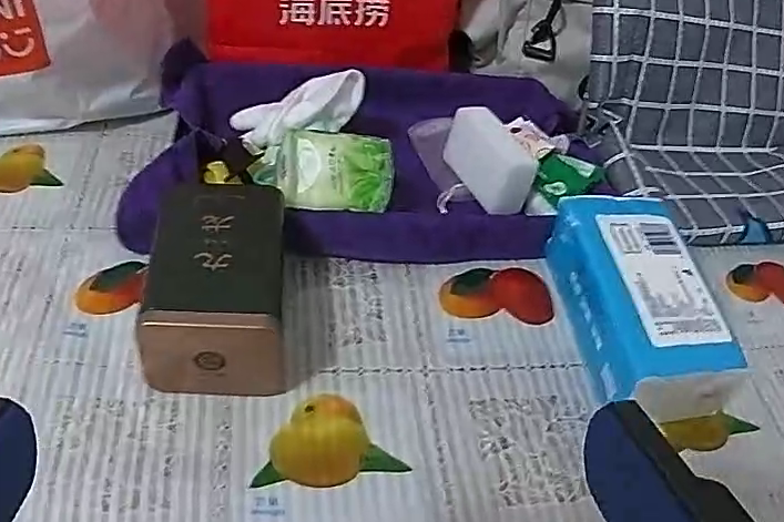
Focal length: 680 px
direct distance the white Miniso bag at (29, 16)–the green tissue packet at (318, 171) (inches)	10.0
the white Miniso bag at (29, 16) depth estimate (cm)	47.6
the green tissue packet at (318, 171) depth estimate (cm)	46.0
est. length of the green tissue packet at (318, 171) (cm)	8.2
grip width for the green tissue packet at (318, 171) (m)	0.052
